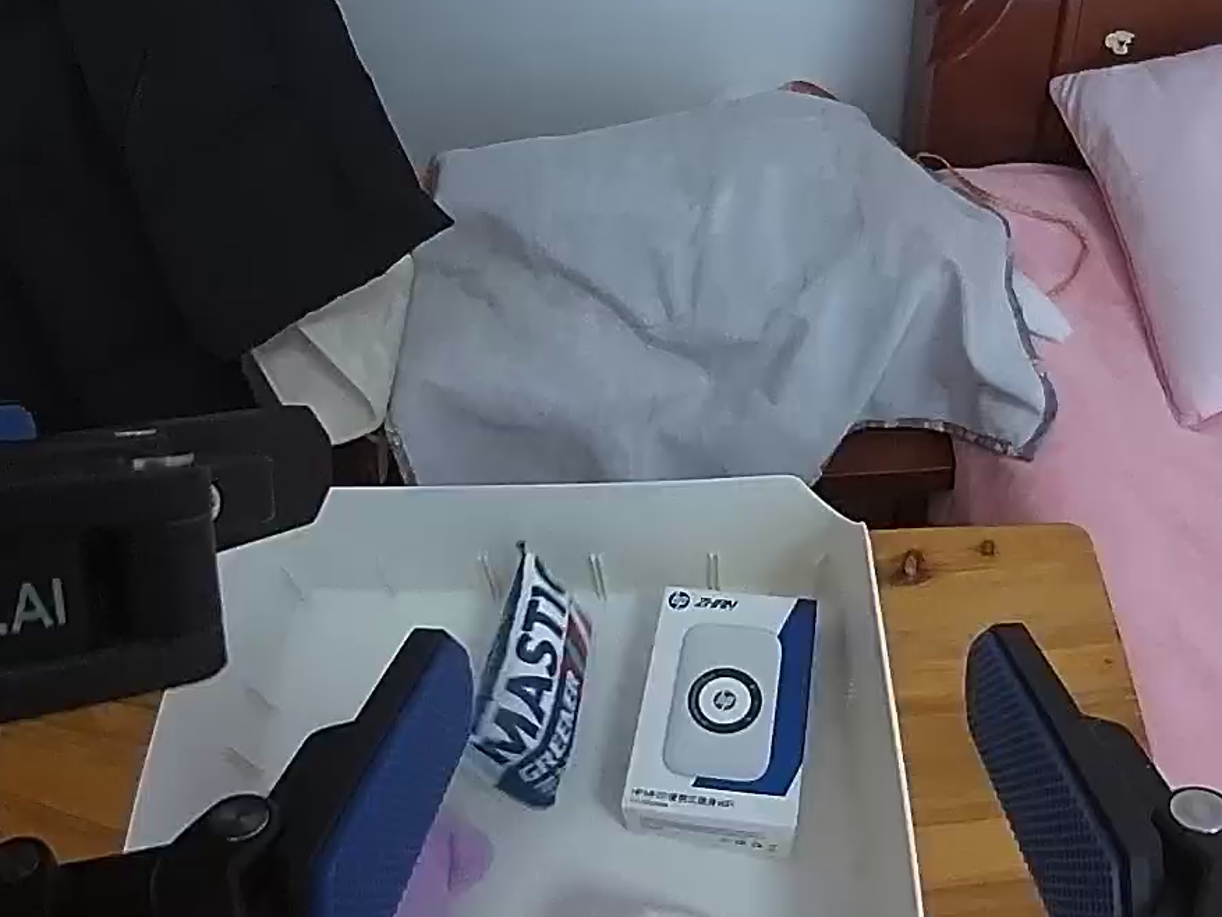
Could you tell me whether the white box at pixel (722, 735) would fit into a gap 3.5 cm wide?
No.
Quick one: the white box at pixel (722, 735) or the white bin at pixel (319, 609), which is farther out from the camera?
The white bin.
